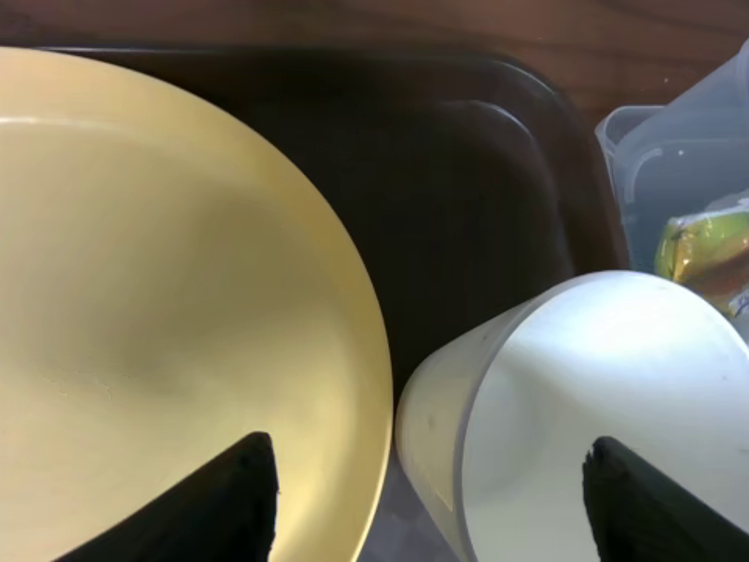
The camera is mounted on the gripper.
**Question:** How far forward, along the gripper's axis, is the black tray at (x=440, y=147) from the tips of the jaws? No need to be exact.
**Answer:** roughly 12 cm

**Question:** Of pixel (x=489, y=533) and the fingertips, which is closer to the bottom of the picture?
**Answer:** pixel (x=489, y=533)

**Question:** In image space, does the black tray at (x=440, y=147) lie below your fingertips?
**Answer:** no

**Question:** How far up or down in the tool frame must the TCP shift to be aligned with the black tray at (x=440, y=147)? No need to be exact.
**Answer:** up: 3 cm

